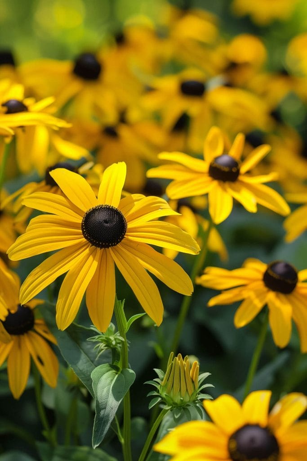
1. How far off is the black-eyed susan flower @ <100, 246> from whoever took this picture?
387 mm
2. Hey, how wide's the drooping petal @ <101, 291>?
11 mm
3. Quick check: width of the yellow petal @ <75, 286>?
9 mm
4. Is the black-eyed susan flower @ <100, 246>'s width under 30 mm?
no
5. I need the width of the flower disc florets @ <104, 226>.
18 mm
